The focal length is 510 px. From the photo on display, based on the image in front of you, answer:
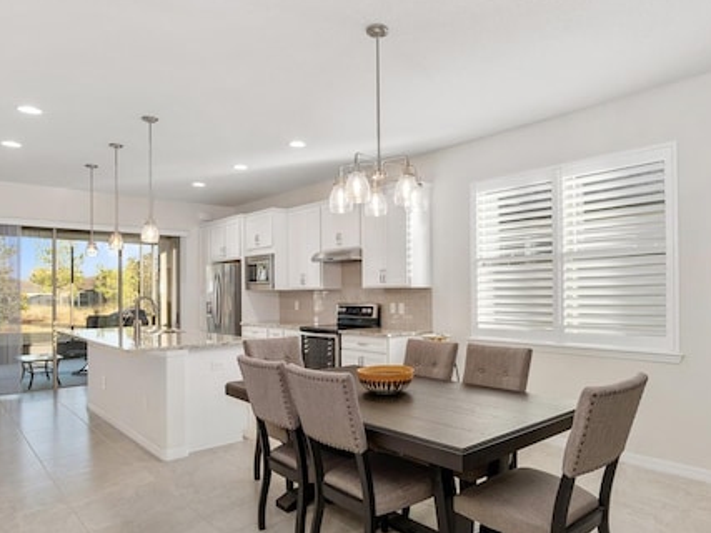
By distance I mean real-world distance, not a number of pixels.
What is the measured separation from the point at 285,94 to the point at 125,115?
1371 millimetres

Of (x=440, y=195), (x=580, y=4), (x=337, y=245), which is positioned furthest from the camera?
(x=337, y=245)

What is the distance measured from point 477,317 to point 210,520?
277 centimetres

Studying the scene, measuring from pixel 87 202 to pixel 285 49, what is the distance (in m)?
5.08

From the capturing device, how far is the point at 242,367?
8.76 ft

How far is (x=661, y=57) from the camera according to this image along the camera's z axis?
3044mm

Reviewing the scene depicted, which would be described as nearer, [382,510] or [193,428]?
[382,510]

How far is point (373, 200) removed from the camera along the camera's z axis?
2.79 m

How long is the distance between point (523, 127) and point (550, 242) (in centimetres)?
101

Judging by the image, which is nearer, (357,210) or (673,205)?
(673,205)

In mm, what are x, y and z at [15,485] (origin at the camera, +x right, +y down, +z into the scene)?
(-2241, 1458, 3467)

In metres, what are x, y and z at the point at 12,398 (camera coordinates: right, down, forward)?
(-4.06, 1.59, 6.28)

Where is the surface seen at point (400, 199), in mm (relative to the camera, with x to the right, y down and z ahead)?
(249, -358, 2753)

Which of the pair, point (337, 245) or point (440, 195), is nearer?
point (440, 195)

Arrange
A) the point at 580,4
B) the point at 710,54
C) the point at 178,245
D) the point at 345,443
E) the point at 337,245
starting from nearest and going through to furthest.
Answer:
the point at 345,443 < the point at 580,4 < the point at 710,54 < the point at 337,245 < the point at 178,245

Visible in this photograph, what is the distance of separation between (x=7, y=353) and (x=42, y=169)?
241cm

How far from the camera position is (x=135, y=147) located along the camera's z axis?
5005mm

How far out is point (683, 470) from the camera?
3274 mm

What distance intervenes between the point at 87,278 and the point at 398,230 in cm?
452

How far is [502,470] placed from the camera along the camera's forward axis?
8.07 feet

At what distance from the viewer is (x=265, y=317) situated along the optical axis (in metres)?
7.49

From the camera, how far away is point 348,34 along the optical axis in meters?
2.84

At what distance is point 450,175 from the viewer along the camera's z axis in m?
4.92
